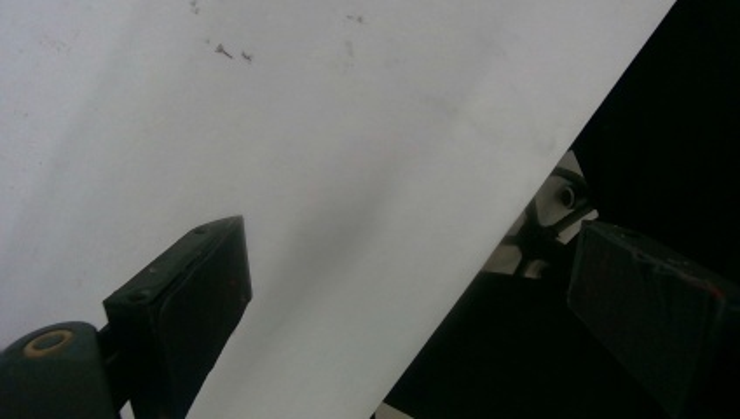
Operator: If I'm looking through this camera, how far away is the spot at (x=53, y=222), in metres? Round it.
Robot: 0.18 m
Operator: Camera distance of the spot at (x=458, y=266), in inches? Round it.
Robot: 9 in
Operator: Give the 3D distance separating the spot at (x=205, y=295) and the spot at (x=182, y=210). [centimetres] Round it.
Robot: 14 cm
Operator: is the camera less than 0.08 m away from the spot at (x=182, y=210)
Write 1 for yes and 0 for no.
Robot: 0
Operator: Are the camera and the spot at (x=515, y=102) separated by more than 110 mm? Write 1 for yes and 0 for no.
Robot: 1
